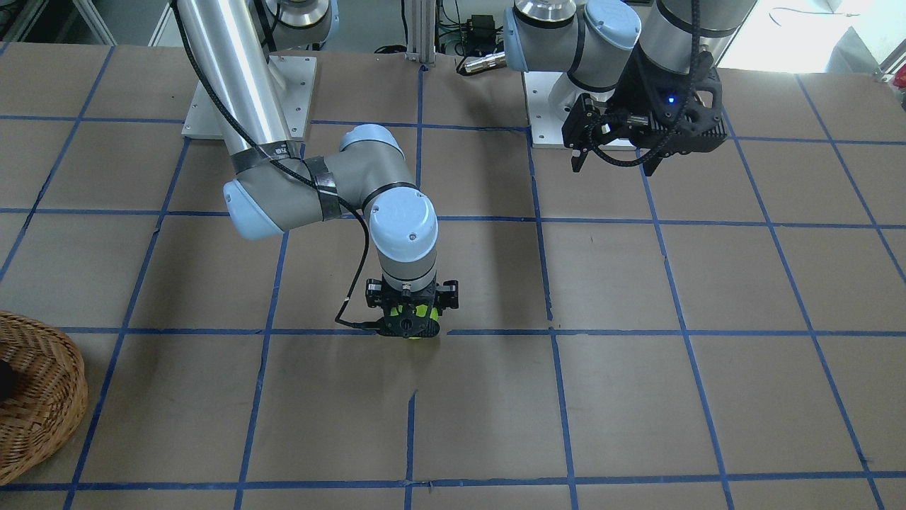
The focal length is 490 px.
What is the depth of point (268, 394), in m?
0.793
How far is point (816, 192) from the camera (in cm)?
104.4
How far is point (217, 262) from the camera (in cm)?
90.3
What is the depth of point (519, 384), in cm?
81.6
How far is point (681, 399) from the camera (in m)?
0.818
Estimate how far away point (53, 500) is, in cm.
69.9
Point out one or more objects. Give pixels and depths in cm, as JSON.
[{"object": "aluminium frame post", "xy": [422, 13], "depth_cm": 108.7}, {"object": "black power adapter", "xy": [483, 25], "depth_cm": 221.8}]
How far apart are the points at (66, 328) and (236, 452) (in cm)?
37.4
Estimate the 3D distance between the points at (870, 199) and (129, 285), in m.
1.475
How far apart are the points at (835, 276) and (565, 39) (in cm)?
68.9
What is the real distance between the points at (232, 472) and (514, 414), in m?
0.435
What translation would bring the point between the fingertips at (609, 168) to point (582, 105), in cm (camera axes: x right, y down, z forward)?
-5.7, -5.0, -9.0
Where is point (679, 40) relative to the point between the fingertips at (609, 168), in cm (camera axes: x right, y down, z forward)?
0.0, -7.5, -19.3
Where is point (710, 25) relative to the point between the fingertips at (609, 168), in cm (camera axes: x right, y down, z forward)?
1.7, -7.9, -21.2
